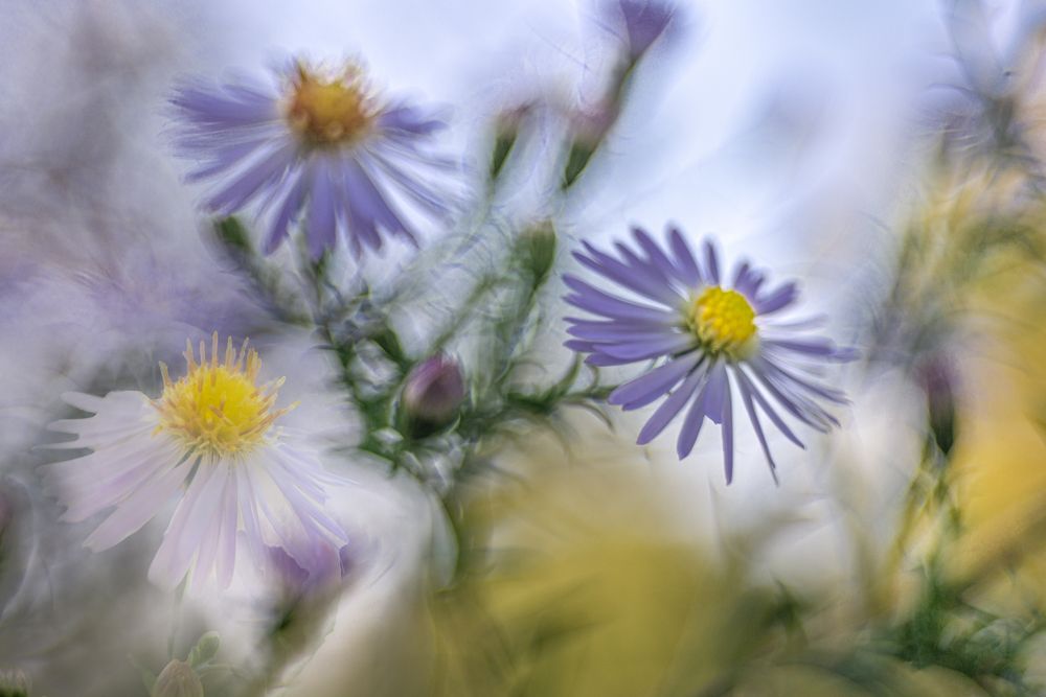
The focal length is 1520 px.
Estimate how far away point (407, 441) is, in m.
0.138
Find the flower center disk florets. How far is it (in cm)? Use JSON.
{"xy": [219, 401], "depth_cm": 13.6}
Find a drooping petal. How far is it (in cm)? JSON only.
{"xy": [654, 382], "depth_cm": 14.0}
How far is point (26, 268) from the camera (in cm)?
16.8
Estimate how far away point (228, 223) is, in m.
0.143
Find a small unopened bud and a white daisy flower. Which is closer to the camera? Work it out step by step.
Small unopened bud: pixel (939, 399), depth ≈ 15.5 cm
White daisy flower: pixel (197, 470), depth ≈ 13.4 cm
Depths: 13.4 < 15.5
Closer: white daisy flower
